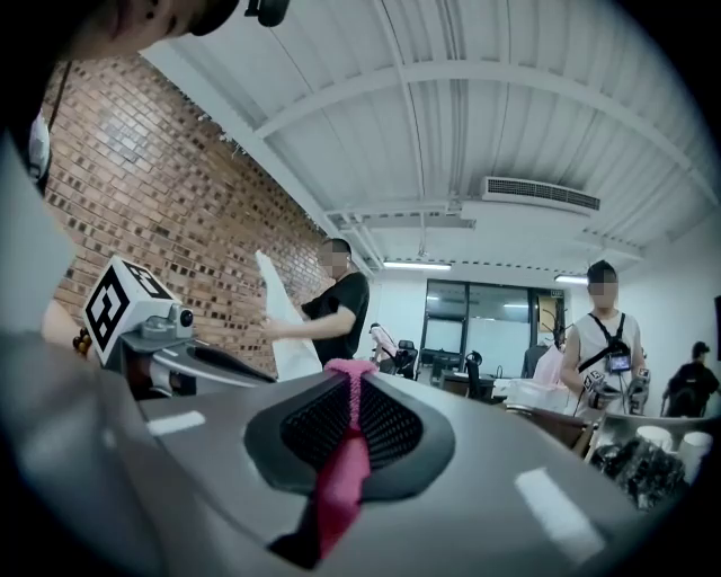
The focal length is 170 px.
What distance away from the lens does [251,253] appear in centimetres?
172.7

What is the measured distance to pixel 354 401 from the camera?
0.317ft

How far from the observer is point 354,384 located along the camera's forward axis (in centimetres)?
9.8

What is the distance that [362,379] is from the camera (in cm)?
9.7

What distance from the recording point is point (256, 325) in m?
1.761
